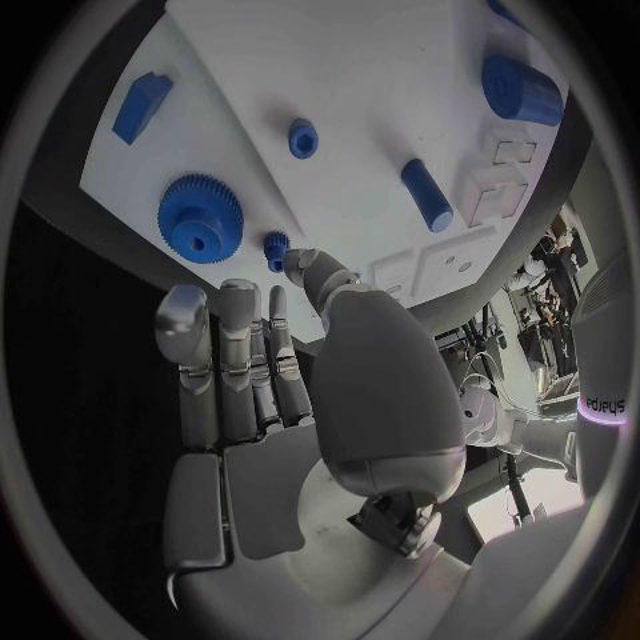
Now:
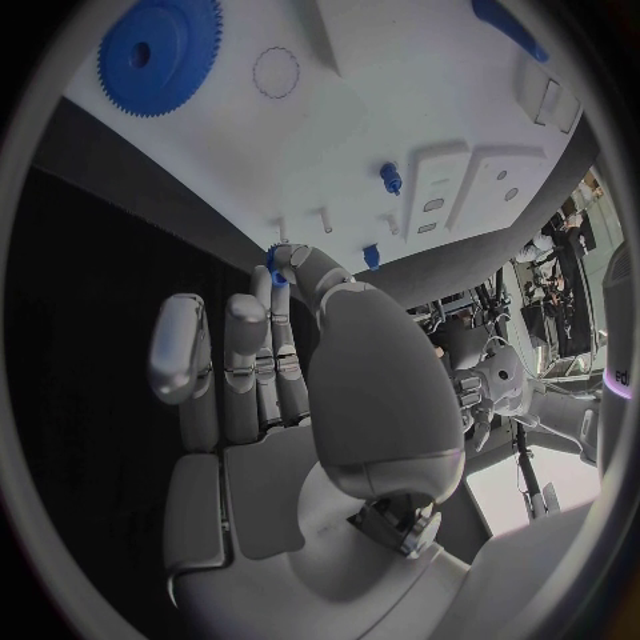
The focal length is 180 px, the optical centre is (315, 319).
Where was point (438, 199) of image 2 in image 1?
[396, 285]
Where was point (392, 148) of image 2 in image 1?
[354, 265]
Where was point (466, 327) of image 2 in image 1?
[459, 360]
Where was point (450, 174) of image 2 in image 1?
[402, 270]
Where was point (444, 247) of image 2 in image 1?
[416, 306]
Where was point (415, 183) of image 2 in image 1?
[374, 281]
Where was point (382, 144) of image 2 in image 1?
[346, 265]
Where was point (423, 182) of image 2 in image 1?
[380, 279]
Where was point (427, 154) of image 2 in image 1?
[380, 264]
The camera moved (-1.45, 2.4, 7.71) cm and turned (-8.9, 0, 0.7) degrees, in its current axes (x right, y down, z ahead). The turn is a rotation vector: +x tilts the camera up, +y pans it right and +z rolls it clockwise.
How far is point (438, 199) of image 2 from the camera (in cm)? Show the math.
Same point in image 1: (396, 285)
Lens distortion: too large to triangulate
Depth ≈ 14.0 cm
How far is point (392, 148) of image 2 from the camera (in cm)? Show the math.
Same point in image 1: (354, 265)
Lens distortion: too large to triangulate
Depth ≈ 10.1 cm
